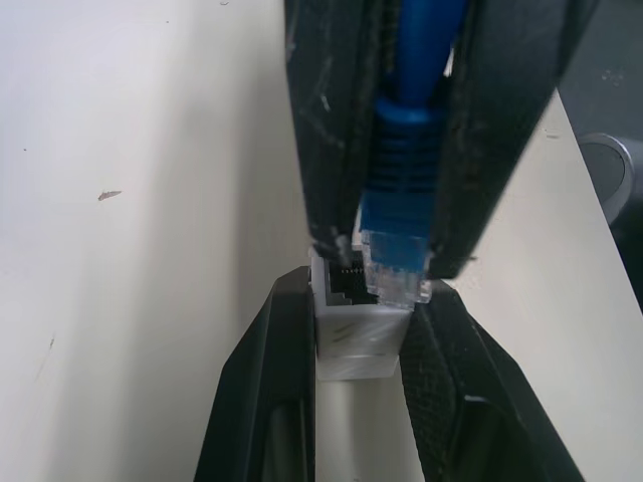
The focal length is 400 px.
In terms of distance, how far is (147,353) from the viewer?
4.39 inches

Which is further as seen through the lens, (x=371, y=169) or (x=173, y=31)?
(x=173, y=31)

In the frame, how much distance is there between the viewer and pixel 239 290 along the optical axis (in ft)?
0.396

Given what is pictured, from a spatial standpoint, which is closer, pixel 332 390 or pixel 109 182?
pixel 332 390

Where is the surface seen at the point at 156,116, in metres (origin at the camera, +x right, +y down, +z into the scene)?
(-0.066, -0.051, 0.157)

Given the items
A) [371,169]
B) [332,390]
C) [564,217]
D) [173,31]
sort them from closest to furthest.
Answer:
1. [371,169]
2. [332,390]
3. [564,217]
4. [173,31]

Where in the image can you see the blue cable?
(407, 152)

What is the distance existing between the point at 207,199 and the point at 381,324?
0.281ft

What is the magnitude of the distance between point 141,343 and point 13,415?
0.035 meters

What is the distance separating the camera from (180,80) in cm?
16.9

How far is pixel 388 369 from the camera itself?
0.092 meters

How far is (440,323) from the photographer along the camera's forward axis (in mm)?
69

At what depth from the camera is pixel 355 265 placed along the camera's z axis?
7.9 centimetres

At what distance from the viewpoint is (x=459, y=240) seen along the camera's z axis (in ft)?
0.183

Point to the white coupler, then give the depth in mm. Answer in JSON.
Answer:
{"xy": [354, 335], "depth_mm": 81}

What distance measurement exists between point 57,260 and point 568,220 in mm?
170

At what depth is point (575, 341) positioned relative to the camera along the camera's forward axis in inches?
4.48

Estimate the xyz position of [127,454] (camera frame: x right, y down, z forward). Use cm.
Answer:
(-5.0, 5.4, 10.0)

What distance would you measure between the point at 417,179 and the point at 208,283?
0.280ft
